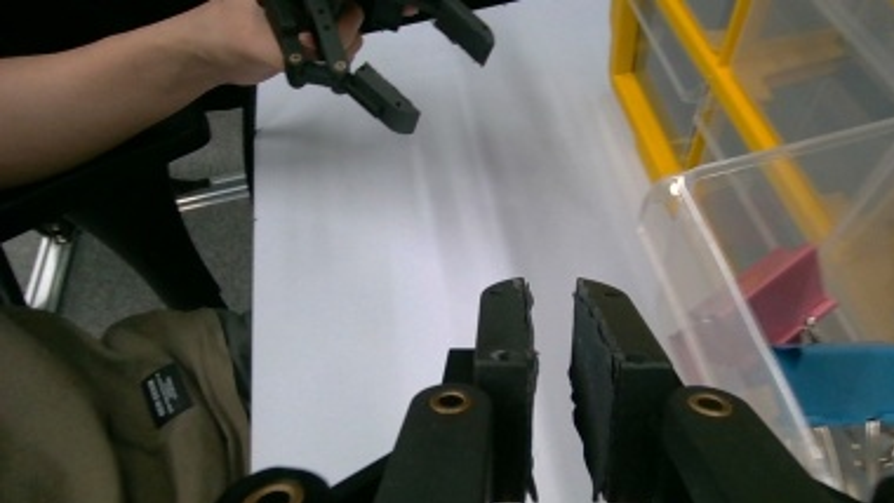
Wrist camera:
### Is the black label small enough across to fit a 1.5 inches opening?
Yes.

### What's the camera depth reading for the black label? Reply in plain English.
15.5 inches.

